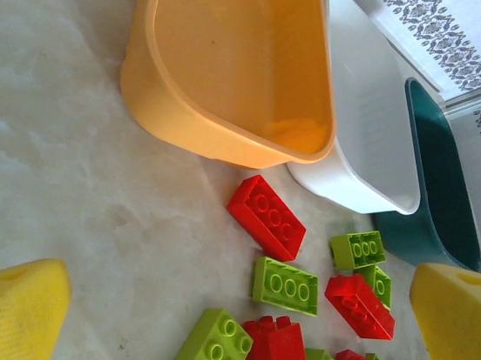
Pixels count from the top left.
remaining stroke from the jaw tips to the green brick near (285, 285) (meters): 0.119
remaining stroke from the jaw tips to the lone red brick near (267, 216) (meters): 0.141
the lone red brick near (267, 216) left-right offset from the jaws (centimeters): right 2.0
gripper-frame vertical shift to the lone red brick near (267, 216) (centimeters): down 8.3
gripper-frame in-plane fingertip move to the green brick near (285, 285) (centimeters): right 3.5 / down 13.1
